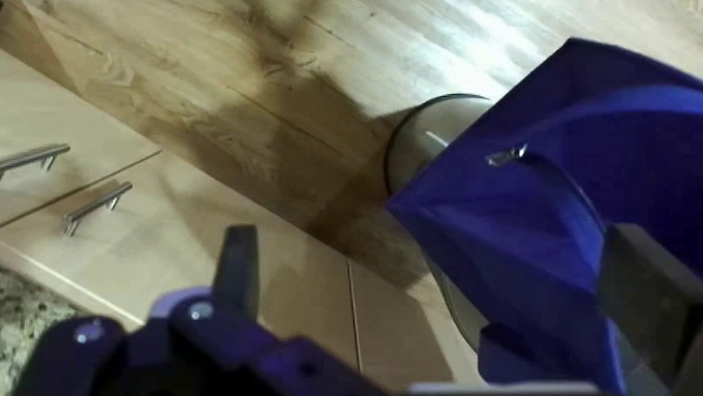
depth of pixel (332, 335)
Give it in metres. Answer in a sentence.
The z-distance from the camera to pixel (332, 335) is 0.815 m.

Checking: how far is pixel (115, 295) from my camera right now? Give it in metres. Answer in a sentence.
From where the picture was taken, pixel (115, 295) is about 0.584 m away.

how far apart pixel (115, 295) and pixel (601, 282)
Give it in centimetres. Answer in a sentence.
The segment joining pixel (115, 295) and pixel (601, 282) has a length of 51.0 cm.

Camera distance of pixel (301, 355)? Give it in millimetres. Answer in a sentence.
Relative to the camera, pixel (301, 355) sits at a depth of 96 mm.

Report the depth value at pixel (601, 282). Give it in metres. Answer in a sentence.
Pixel (601, 282) sits 0.168 m from the camera.

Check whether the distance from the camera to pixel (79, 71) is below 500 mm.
Nope.

